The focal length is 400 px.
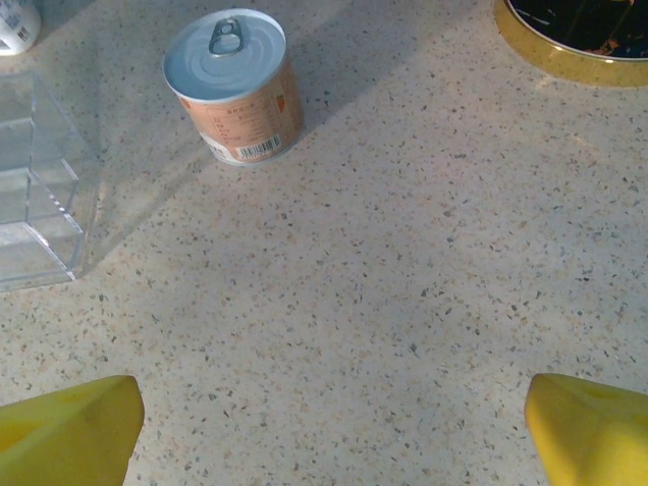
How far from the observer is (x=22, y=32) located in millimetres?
352

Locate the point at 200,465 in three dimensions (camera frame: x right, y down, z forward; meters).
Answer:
(-0.062, 0.112, 0.198)

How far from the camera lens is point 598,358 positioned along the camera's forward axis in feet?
0.65

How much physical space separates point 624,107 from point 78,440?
0.33m

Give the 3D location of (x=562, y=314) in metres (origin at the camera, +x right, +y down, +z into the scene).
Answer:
(0.127, 0.038, 0.209)

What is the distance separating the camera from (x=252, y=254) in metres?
0.24

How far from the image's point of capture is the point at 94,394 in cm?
7.9

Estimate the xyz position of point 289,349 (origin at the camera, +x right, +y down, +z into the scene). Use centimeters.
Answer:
(-1.9, 5.9, 21.8)

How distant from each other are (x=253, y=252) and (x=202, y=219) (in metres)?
0.04

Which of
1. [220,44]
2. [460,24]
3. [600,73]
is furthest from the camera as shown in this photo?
[460,24]

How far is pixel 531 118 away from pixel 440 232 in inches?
4.21

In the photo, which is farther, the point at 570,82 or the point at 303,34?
the point at 303,34

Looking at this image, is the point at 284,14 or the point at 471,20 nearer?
the point at 471,20

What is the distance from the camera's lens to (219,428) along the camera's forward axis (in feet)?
0.67

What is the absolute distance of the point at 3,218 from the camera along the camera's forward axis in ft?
0.92

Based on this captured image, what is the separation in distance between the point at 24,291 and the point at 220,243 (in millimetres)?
130

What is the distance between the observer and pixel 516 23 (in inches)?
11.06

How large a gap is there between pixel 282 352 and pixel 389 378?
5.9 centimetres

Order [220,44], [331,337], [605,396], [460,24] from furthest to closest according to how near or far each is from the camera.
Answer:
[460,24] > [220,44] > [331,337] > [605,396]

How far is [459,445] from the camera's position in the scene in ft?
0.62

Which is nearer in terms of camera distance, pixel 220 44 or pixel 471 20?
pixel 220 44

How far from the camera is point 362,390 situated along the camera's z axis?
0.670 ft

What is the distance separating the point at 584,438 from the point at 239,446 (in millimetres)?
170
